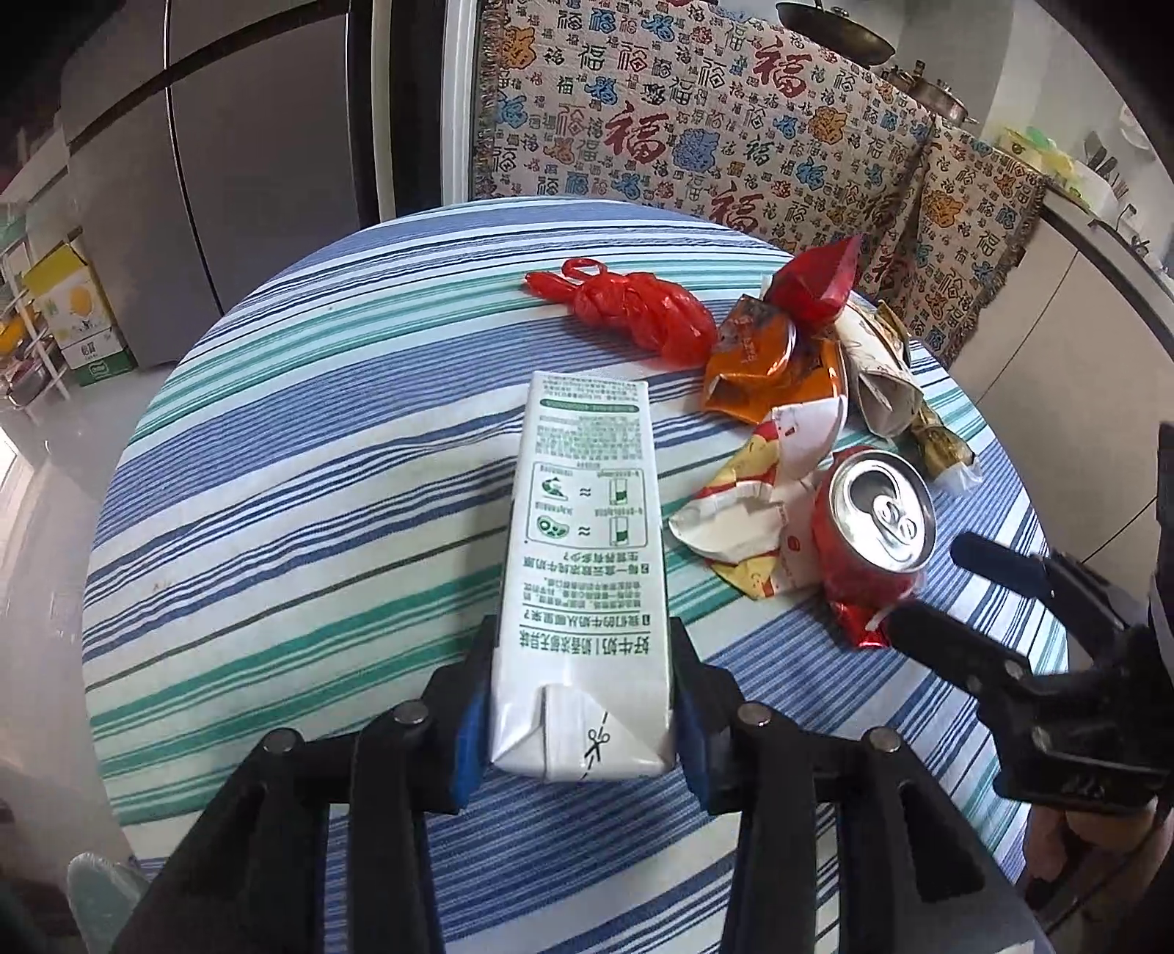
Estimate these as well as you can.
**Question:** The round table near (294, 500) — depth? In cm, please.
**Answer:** 16.1 centimeters

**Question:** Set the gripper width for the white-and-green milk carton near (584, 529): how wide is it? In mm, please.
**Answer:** 40 millimeters

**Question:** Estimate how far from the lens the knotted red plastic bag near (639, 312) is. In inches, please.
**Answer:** 8.6 inches

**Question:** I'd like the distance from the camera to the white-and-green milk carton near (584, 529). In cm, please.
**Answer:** 11.6 centimeters

